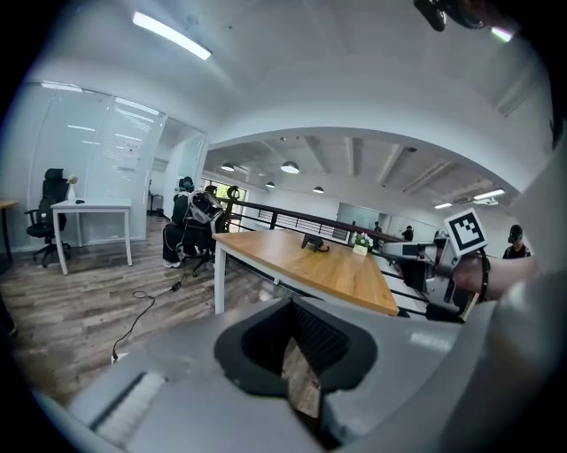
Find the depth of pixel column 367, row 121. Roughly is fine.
Around 47 inches

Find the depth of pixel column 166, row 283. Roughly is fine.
Around 44 inches

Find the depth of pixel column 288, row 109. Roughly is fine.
Around 65 inches

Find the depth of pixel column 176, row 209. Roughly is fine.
Around 49 inches

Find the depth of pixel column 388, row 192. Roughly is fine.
Around 187 inches

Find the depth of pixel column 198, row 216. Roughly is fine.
Around 51 inches

